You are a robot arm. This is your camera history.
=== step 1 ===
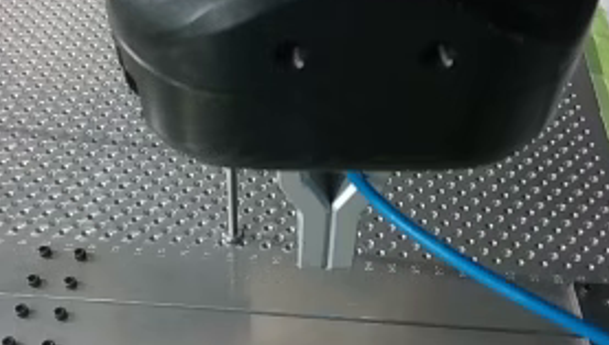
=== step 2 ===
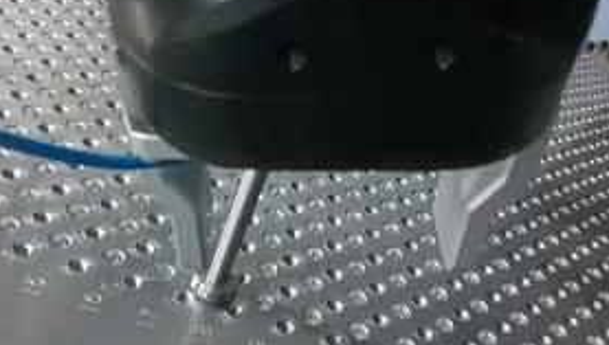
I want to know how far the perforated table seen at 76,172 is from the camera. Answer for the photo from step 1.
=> 632 mm
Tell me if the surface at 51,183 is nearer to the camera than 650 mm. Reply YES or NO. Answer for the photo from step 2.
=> YES
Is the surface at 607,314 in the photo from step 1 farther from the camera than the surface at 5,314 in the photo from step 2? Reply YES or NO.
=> YES
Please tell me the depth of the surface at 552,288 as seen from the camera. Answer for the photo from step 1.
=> 570 mm
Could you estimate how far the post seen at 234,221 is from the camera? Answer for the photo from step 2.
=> 234 mm
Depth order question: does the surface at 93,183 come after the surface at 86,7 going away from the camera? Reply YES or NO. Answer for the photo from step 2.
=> NO
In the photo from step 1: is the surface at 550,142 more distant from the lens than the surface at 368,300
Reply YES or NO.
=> YES
